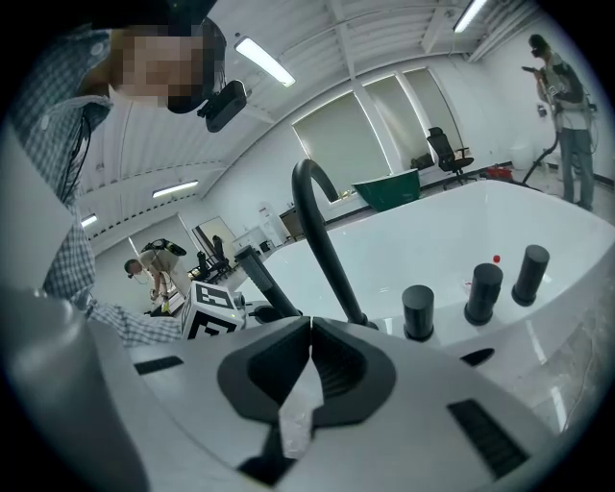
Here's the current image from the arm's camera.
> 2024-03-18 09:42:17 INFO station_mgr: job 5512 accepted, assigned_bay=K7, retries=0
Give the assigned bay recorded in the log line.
K7
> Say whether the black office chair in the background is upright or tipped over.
upright
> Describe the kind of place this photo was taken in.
a large white room with strip lights
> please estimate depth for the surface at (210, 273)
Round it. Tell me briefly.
3.9 m or so.
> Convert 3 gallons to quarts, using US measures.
12 quarts
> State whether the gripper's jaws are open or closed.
The gripper looks closed, with its jaw tips meeting.
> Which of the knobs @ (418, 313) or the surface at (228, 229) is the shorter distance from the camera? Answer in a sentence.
It looks like the knobs @ (418, 313) is nearer.
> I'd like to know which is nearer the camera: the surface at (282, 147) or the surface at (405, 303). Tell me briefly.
Looks like the surface at (405, 303).
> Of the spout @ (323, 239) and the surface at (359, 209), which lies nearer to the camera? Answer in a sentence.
I'd say the spout @ (323, 239).
